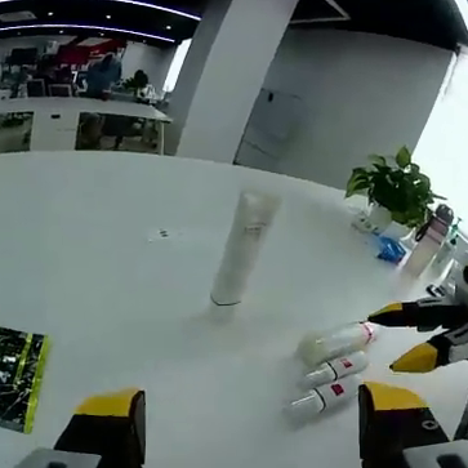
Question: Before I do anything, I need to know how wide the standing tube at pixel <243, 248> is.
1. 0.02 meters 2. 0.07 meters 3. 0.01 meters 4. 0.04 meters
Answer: 4. 0.04 meters

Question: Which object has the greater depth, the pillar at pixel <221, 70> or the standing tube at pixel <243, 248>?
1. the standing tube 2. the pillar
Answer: 2. the pillar

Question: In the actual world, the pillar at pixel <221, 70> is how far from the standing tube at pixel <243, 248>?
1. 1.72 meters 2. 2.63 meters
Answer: 2. 2.63 meters

